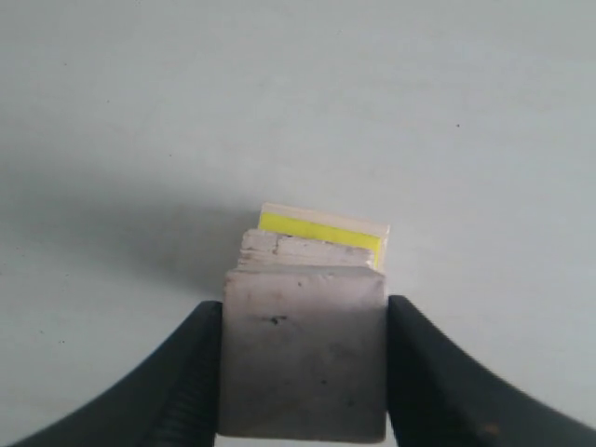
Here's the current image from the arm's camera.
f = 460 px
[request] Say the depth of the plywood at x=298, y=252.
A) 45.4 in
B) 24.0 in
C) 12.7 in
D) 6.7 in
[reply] D
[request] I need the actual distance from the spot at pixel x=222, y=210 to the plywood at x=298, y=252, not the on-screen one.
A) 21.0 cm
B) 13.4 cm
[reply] A
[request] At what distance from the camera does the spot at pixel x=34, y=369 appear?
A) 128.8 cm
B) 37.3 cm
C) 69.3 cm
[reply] B
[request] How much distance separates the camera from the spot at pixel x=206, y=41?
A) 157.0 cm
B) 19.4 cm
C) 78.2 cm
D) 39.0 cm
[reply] D
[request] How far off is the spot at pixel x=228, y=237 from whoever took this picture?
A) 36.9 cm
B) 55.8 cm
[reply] A
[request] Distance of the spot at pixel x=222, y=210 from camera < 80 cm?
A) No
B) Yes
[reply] B
